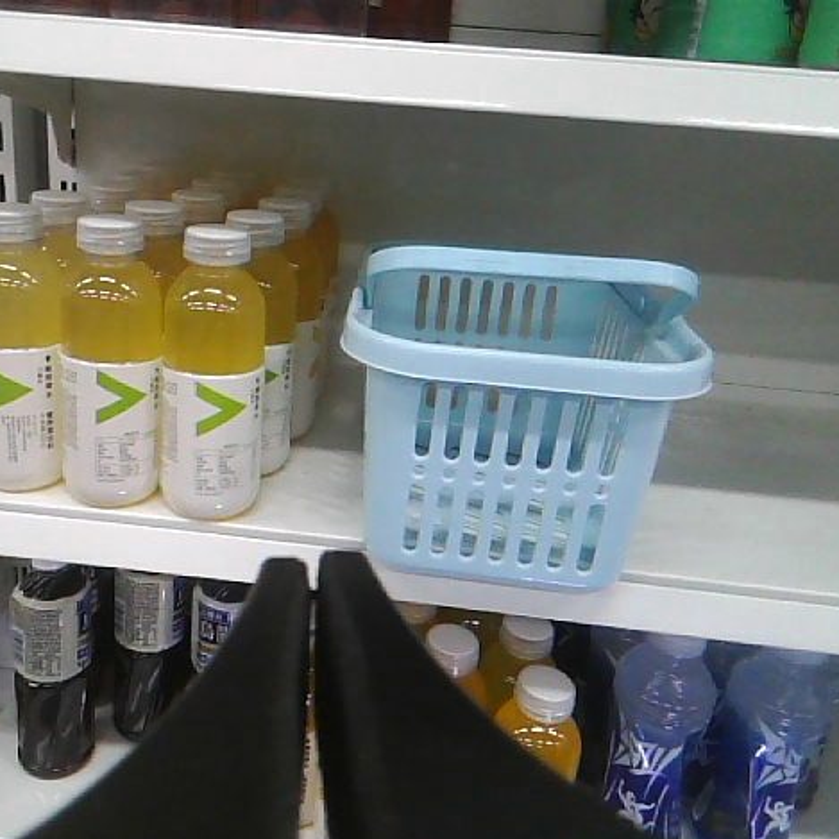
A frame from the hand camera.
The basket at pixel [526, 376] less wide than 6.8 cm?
Nope

